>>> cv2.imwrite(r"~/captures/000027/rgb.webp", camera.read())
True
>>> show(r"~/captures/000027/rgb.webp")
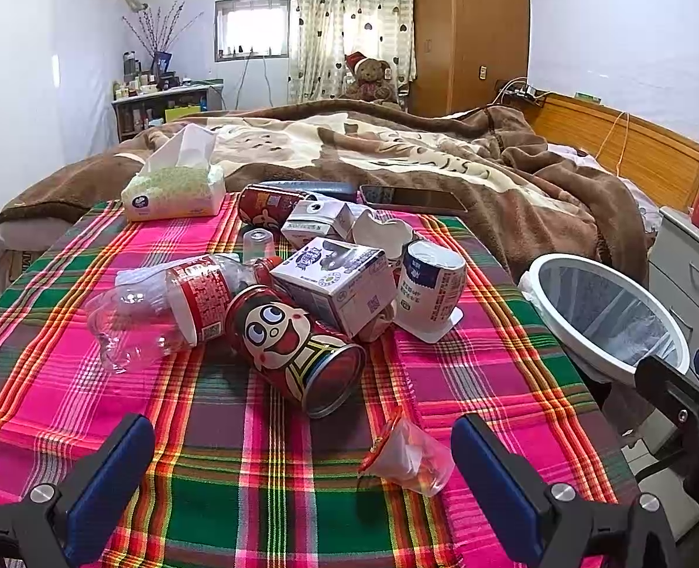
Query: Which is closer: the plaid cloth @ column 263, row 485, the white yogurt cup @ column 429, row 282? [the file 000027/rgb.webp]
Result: The plaid cloth
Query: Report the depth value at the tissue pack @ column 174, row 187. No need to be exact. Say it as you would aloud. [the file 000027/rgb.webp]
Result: Forty-two centimetres
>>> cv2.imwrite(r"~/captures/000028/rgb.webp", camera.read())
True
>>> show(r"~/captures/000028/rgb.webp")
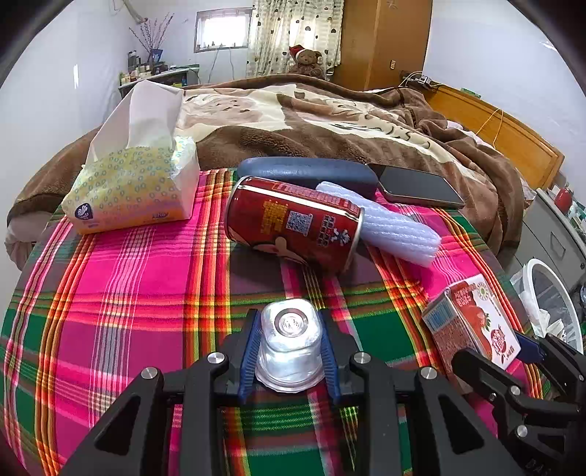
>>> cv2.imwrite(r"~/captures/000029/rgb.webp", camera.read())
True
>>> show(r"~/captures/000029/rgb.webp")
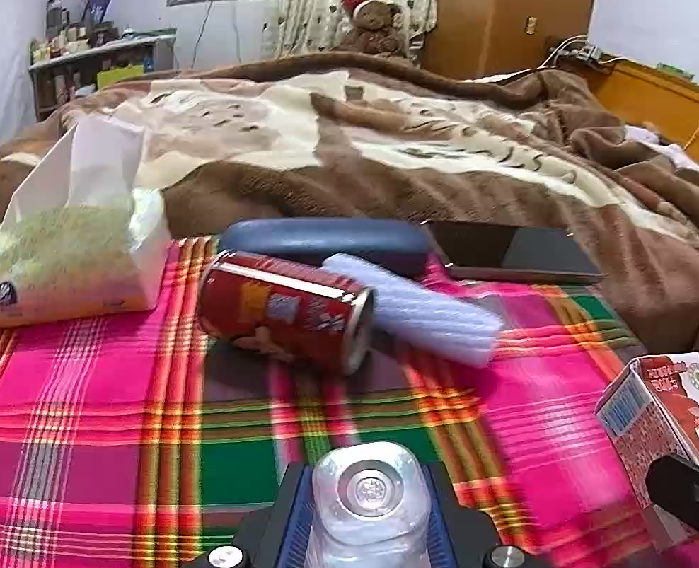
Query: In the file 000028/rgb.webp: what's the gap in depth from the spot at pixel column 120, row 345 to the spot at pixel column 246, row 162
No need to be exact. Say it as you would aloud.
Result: Ten centimetres
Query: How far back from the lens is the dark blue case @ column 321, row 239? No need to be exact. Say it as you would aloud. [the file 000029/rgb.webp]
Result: Twenty-nine centimetres
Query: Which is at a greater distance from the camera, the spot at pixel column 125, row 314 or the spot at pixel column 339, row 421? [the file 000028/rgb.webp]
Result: The spot at pixel column 125, row 314
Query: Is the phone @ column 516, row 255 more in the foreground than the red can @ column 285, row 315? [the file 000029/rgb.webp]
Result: No
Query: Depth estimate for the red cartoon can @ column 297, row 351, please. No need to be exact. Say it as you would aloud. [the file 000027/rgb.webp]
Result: Nineteen centimetres
